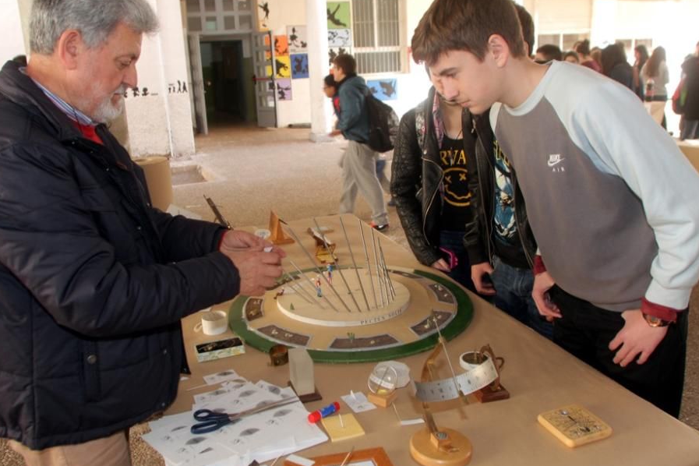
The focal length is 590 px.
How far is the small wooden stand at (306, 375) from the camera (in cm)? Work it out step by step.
Edge pixels: (296, 347), (307, 402)
Real span ≈ 12.1 cm
Apparent span = √((307 - 296)² + (402 - 347)²) = 56 px
Distance = focal length · real span / apparent span = 590 · 12.1 / 56 = 127.5 cm
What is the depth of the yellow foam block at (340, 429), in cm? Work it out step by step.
Edge pixels: (325, 431), (359, 423)
Real span ≈ 6.9 cm
Apparent span = √((359 - 325)² + (431 - 423)²) = 35 px
Distance = focal length · real span / apparent span = 590 · 6.9 / 35 = 116.3 cm
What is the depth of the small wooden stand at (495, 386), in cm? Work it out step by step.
Edge pixels: (485, 345), (493, 401)
Real span ≈ 11.9 cm
Apparent span = √((493 - 485)² + (401 - 345)²) = 57 px
Distance = focal length · real span / apparent span = 590 · 11.9 / 57 = 123.2 cm
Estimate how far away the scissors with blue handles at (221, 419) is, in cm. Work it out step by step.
Edge pixels: (192, 415), (299, 400)
Real span ≈ 21.6 cm
Apparent span = √((299 - 192)² + (415 - 400)²) = 108 px
Distance = focal length · real span / apparent span = 590 · 21.6 / 108 = 118.0 cm
